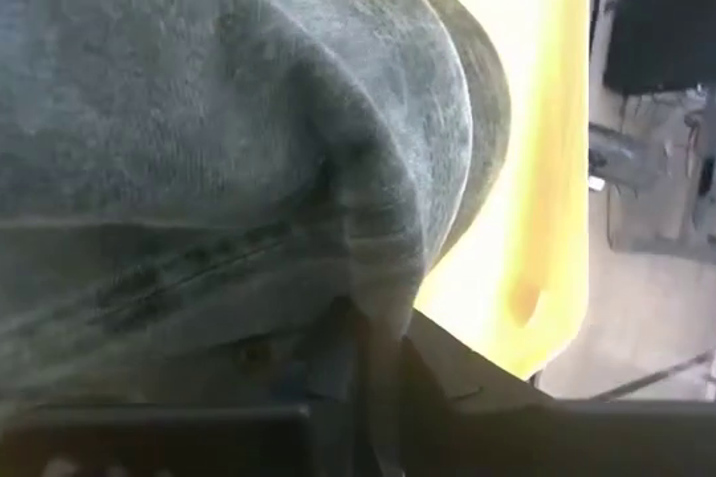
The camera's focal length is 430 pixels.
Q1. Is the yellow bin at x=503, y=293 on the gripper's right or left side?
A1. right

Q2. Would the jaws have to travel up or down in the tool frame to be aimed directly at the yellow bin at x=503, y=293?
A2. down

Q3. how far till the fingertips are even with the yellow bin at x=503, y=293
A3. around 89 millimetres

